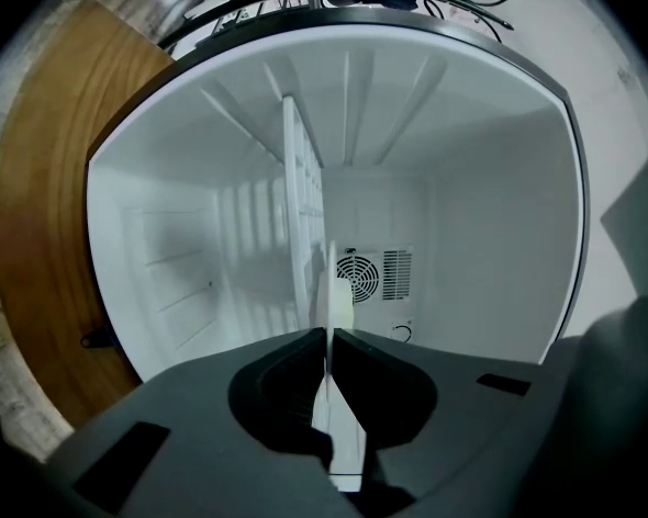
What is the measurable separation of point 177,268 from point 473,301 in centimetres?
41.4

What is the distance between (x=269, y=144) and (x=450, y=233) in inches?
10.29

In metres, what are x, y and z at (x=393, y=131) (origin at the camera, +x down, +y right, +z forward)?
(-0.119, 0.065, 0.123)

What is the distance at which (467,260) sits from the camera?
0.175 meters

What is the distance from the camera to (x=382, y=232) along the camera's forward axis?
0.260 m

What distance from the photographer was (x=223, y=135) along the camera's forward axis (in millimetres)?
116

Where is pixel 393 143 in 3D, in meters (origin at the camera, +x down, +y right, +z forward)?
(-0.125, 0.075, 0.148)

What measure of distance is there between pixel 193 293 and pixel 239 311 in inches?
4.04

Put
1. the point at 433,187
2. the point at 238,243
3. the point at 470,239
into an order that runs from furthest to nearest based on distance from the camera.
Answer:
the point at 238,243, the point at 433,187, the point at 470,239

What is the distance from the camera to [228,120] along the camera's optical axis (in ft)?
0.312

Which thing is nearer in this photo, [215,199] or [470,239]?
[470,239]

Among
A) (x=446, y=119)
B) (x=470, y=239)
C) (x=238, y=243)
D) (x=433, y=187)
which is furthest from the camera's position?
(x=238, y=243)

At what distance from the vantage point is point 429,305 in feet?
0.859

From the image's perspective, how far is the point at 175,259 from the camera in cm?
20.1

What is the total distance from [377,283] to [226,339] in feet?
1.074

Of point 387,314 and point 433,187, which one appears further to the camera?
point 387,314

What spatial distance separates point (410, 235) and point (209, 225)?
1.159ft

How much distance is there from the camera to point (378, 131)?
12.6cm

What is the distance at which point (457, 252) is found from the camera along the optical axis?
193 millimetres

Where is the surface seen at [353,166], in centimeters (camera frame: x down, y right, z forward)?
(-14.0, 4.4, 22.7)

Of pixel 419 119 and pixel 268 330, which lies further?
pixel 268 330

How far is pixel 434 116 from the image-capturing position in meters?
0.092

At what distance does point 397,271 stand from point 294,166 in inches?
9.61
